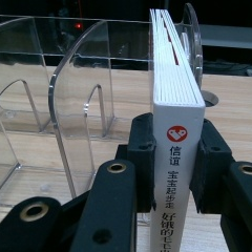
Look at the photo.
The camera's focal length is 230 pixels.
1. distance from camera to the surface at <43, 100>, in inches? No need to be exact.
Looking through the camera, the surface at <43, 100> is about 11 in away.
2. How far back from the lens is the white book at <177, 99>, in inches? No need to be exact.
The distance between the lens and the white book at <177, 99> is 3 in.
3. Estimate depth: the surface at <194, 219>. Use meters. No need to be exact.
In this image, the depth of the surface at <194, 219> is roughly 0.19 m.
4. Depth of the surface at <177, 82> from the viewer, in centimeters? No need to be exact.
From the viewpoint of this photo, the surface at <177, 82> is 9 cm away.
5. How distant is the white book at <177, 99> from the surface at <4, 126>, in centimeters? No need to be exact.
The distance from the surface at <4, 126> to the white book at <177, 99> is 28 cm.
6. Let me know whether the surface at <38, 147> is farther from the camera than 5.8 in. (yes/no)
Yes
